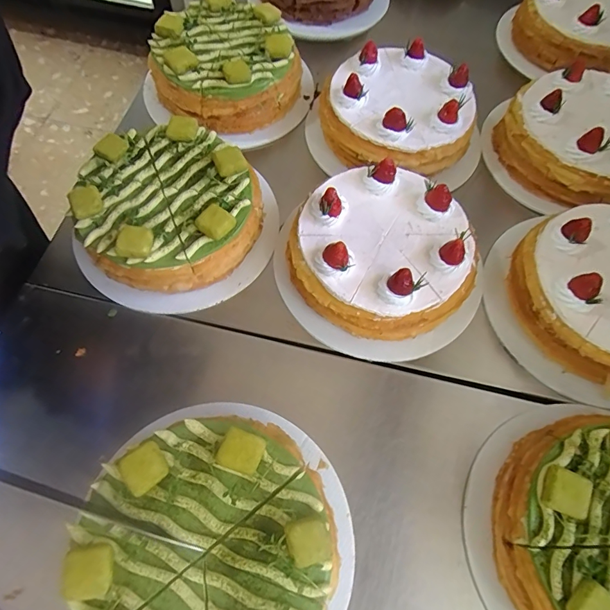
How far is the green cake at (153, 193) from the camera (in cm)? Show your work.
Opposite edges: (69, 204), (263, 204)
Real size ≈ 19.6 cm
Apparent size = 263 - 69 = 194 px
Focal length ≈ 410 px
Distance = focal length × real size / apparent size = 410 × 19.6 / 194 = 41.4 cm
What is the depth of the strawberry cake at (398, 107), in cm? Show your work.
Opposite edges: (318, 107), (476, 107)
Real size ≈ 18.4 cm
Apparent size = 476 - 318 = 158 px
Distance = focal length × real size / apparent size = 410 × 18.4 / 158 = 47.7 cm
